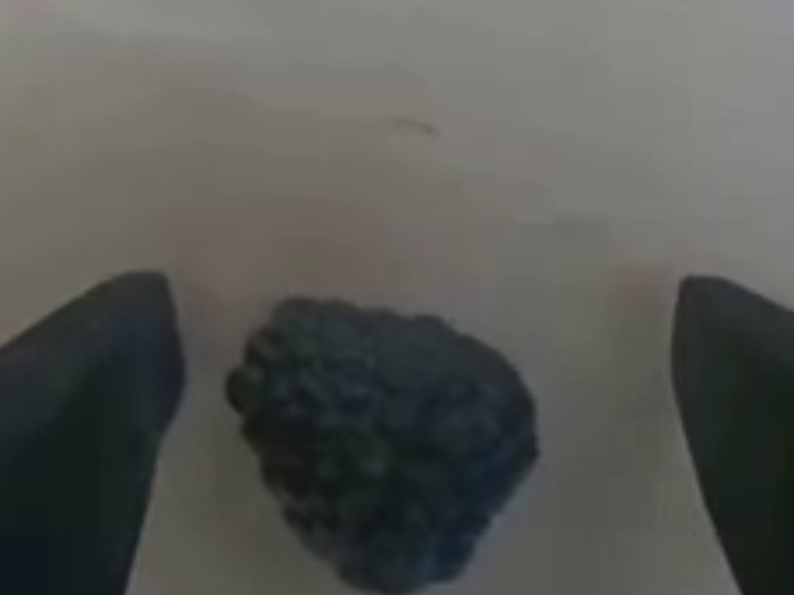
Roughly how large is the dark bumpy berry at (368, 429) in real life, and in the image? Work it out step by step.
Real size ≈ 2.8 cm
Opposite edges: (244, 343), (494, 517)
Size in the image = √((494 - 244)² + (517 - 343)²) = 305 px
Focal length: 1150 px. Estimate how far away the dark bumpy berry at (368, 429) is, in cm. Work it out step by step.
Depth = focal length × real size / size in the image = 1150 × 2.8 / 305 = 10.6 cm
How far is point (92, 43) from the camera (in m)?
0.119
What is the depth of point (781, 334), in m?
0.091
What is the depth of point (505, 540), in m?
0.115
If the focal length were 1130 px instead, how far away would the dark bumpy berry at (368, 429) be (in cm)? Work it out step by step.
Depth = focal length × real size / size in the image = 1130 × 2.8 / 305 = 10.4 cm
